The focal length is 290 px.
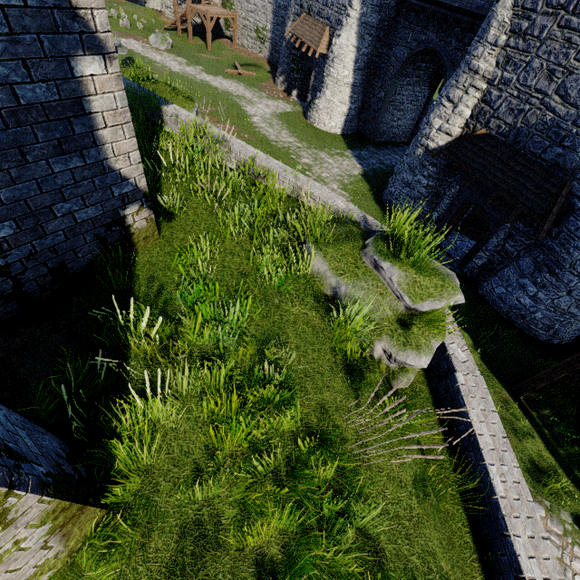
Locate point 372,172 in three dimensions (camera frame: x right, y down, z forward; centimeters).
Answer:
(566, -809, 2000)

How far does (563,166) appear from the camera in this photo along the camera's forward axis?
10.5m

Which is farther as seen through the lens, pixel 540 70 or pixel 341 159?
pixel 341 159

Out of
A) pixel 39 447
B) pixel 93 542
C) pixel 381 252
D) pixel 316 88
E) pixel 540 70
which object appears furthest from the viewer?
pixel 316 88

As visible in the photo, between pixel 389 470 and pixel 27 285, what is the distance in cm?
548

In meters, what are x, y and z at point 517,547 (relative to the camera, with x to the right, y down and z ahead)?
(2.69, 3.04, 3.42)

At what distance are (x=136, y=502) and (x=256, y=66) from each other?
1503 inches

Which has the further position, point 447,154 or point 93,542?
point 447,154

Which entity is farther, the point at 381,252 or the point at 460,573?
the point at 381,252

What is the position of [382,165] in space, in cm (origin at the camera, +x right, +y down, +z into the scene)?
(655, -879, 2045)

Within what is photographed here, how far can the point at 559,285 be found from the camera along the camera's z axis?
10.6 m

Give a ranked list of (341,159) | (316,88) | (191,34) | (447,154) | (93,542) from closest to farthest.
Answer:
1. (93,542)
2. (447,154)
3. (341,159)
4. (316,88)
5. (191,34)

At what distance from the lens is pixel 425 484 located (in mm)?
3621

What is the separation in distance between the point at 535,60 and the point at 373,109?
44.7 ft

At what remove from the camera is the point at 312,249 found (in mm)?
5281

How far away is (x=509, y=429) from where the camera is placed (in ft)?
30.2

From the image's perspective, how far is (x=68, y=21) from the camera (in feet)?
9.53

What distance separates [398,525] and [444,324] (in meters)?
2.88

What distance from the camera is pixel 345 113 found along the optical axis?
22.6 m

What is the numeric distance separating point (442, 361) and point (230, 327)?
381 cm

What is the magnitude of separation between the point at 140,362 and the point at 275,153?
18.5 metres

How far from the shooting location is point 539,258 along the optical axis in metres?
11.4

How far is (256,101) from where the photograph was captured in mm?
24922
